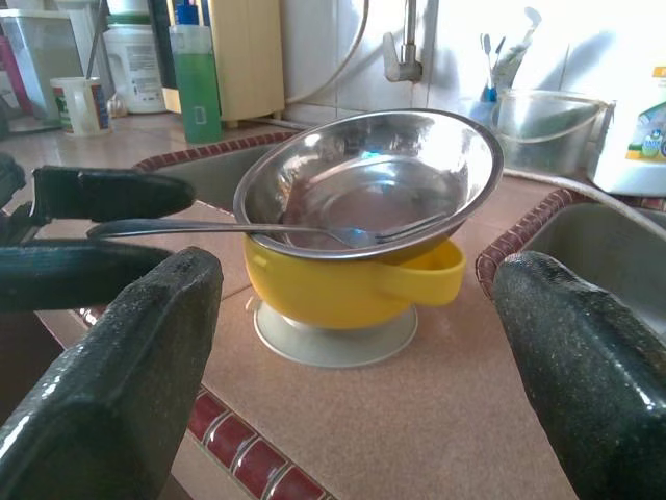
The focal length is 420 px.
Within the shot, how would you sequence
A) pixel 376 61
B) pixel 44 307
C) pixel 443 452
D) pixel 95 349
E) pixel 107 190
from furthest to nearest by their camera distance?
pixel 376 61, pixel 107 190, pixel 443 452, pixel 44 307, pixel 95 349

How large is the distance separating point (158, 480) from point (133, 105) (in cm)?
100.8

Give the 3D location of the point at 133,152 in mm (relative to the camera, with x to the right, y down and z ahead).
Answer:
(-300, -136, 628)

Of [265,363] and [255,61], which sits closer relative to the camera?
[265,363]

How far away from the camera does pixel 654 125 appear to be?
1.383 ft

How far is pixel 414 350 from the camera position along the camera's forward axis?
8.94 inches

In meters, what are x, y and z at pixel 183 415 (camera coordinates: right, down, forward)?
(-0.027, 0.031, 0.076)

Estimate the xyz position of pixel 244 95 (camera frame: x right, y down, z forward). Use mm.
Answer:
(-161, -266, 755)

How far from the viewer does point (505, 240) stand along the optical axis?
355mm

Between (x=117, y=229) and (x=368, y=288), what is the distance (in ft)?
0.374

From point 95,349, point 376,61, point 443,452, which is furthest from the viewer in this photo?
point 376,61

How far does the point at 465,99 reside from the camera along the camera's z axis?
632 mm

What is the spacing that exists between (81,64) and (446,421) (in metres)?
1.048

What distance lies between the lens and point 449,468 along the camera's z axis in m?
0.165

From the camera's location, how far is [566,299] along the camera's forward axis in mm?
72

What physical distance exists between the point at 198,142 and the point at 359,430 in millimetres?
605

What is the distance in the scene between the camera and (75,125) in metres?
0.722

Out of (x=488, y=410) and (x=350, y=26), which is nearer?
(x=488, y=410)

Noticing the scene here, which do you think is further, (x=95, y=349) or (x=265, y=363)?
(x=265, y=363)

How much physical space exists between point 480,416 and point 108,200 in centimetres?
19.9

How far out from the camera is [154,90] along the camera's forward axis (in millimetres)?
922

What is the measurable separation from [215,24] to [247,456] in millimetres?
689

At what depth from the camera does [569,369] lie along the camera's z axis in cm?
6.8
